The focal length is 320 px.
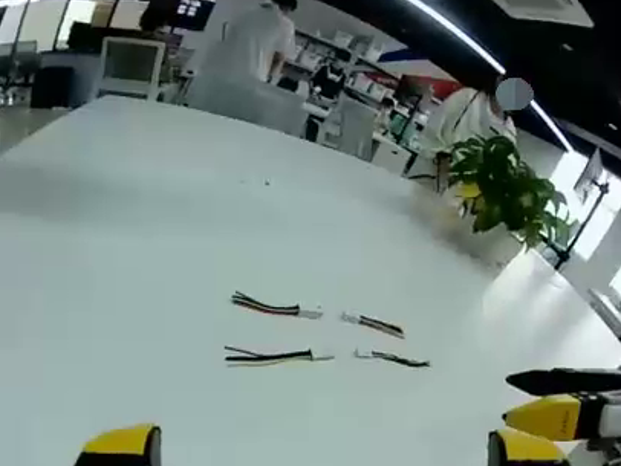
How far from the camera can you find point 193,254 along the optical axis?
0.334m

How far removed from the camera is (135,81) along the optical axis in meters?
1.825

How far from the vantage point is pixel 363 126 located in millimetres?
2693

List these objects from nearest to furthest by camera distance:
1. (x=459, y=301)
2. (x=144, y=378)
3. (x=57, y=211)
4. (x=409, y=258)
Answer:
(x=144, y=378), (x=57, y=211), (x=459, y=301), (x=409, y=258)

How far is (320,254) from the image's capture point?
1.464ft

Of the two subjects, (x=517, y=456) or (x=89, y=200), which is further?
(x=89, y=200)

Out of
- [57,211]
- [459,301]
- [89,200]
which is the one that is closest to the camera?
[57,211]

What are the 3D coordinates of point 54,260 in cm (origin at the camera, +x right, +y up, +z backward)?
(-24.6, -1.4, -23.7)

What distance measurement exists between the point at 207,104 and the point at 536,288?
1364 millimetres

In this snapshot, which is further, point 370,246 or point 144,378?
point 370,246

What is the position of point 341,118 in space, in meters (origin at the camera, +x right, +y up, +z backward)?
(0.258, 1.006, -2.689)

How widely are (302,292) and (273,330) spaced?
7.7 cm

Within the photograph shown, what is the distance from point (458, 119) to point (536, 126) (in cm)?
514.5

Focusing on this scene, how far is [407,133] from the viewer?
4581 millimetres

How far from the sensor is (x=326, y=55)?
5.503 metres

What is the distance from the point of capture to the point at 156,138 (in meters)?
0.622

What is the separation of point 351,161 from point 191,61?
11.623ft

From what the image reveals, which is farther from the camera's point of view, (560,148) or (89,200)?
(560,148)

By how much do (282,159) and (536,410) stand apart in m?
0.756

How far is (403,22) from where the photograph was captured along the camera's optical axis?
4.732m

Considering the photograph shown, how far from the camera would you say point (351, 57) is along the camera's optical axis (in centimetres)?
553.8

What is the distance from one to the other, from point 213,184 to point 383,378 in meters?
0.395

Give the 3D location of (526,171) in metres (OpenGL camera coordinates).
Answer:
(0.534, 0.175, -0.670)
